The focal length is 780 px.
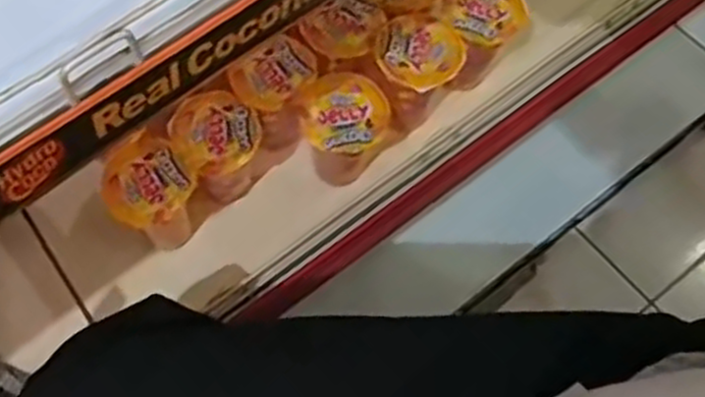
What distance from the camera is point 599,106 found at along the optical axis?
1.036 metres

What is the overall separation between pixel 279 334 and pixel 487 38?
0.998 feet

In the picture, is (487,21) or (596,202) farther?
(596,202)

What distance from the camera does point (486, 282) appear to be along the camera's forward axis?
1.019m

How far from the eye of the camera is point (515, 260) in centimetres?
101.6

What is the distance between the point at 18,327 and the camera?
64.2 cm

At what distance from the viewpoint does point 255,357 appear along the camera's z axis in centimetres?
52.0

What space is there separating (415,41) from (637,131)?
1.631 feet

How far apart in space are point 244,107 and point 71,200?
19.9 centimetres

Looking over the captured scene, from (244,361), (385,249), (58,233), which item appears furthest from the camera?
(385,249)

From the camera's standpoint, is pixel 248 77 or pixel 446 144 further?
pixel 446 144

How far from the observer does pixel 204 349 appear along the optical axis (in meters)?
0.517

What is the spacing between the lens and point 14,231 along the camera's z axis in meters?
0.674

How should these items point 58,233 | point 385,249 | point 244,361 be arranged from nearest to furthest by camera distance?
point 244,361, point 58,233, point 385,249

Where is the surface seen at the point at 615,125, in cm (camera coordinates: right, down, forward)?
(33.6, -9.7, 104.6)

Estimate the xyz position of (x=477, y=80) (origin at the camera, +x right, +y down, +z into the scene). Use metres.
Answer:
(0.116, -0.113, 0.743)

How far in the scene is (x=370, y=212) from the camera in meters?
0.708

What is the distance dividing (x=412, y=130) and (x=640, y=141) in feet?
1.438

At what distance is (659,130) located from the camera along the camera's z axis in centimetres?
102.3

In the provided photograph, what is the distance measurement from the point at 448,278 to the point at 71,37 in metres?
0.719

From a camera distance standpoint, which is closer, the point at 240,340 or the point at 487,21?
the point at 240,340

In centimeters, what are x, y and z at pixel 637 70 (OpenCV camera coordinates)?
(34.3, -15.8, 97.8)

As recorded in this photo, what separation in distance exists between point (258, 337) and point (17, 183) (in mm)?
223
